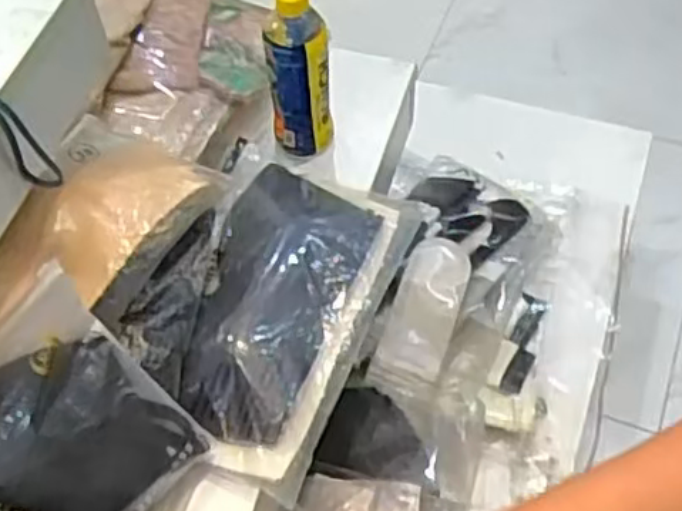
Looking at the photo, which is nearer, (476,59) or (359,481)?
(359,481)

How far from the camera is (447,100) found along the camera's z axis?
1346 millimetres

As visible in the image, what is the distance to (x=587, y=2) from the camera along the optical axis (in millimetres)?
1914

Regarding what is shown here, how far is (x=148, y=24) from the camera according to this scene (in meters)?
0.951

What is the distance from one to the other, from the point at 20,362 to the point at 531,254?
704 millimetres

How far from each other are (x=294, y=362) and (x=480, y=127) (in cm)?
63.3

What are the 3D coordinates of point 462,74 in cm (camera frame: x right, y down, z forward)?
(24.7, -37.0, 182.7)

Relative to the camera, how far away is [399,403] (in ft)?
3.381

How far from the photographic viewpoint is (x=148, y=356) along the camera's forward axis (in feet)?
2.501

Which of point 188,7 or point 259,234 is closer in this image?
point 259,234

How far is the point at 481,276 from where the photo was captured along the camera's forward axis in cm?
113.8

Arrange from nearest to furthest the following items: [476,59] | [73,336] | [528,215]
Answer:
[73,336]
[528,215]
[476,59]

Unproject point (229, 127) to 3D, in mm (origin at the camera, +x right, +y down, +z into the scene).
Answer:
(-123, -141, 973)

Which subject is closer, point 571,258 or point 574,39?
point 571,258

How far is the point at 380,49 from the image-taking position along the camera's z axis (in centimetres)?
201.3

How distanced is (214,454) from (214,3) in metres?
0.523

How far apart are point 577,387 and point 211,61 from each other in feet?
1.925

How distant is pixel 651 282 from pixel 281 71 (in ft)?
2.992

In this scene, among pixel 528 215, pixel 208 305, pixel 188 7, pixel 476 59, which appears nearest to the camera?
pixel 208 305

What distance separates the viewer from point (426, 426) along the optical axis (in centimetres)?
102.2

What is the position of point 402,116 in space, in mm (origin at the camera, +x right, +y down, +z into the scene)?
(76, -174, 1107)

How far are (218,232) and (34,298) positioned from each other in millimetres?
240

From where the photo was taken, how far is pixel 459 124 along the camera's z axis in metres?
1.299
